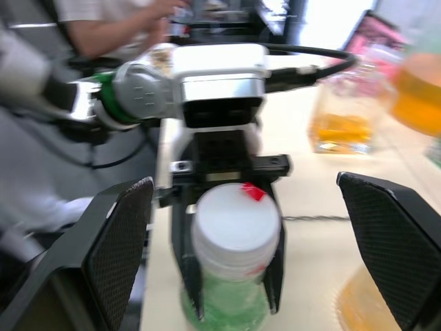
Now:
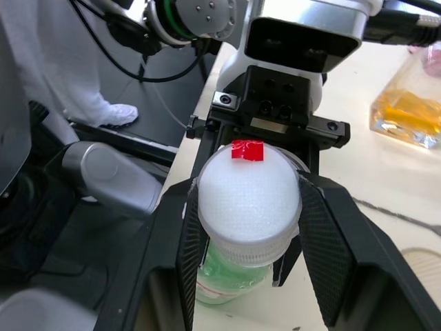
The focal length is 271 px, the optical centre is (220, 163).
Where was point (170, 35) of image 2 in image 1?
[118, 123]
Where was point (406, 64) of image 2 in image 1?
[320, 94]
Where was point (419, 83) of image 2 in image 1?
[336, 105]
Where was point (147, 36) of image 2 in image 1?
[98, 129]
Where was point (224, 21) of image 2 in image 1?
[162, 103]
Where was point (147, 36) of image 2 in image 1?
[97, 129]
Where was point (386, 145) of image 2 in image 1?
[331, 161]
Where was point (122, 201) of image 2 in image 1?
hidden
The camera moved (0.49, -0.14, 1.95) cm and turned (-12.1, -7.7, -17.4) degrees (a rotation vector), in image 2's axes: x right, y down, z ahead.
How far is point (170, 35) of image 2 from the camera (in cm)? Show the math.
Match in image 1: (118, 123)
Lens distortion: small
Corrected for the turn = (118, 123) rotated by (12.1, 7.7, 17.4) degrees = (178, 40)
Disparity in x = 178 - 170 = 8 px, too small to triangulate
Depth by eye ~ 28.4 cm
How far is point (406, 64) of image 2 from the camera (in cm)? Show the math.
Match in image 1: (320, 94)
Lens distortion: small
Corrected for the turn = (320, 94) rotated by (12.1, 7.7, 17.4) degrees = (401, 67)
Disparity in x = 401 - 406 = -5 px, too small to triangulate
Depth by eye ~ 34.8 cm
